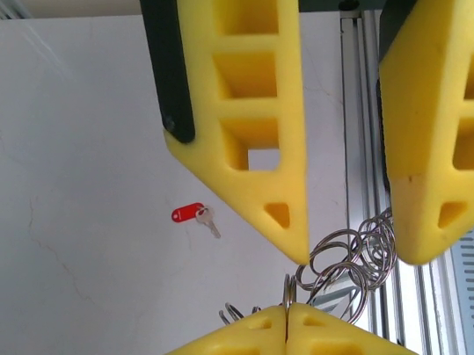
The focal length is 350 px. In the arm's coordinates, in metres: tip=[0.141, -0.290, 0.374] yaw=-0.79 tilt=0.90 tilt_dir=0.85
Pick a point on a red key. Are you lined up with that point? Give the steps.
Red key: at (185, 213)
Where the gripper would land if lowered straight down: (314, 352)
Error right in the image ~ -0.178 m
Error up in the image ~ 0.187 m
Image right, in the arm's axes = (cos(yaw), sin(yaw)) = (cos(-0.79), sin(-0.79)) = (0.704, -0.710)
Image up, in the arm's axes = (-sin(yaw), cos(yaw)) = (0.710, 0.704)
Move = error right * image right + error up * image up = -0.178 * (0.704, -0.710) + 0.187 * (0.710, 0.704) = (0.007, 0.258) m
New position = tip + move = (0.141, -0.290) + (0.007, 0.258) = (0.148, -0.032) m
Distance to move = sqrt(0.007**2 + 0.258**2) = 0.258 m
Lined up (within 0.02 m)? 0.258 >= 0.02, so no
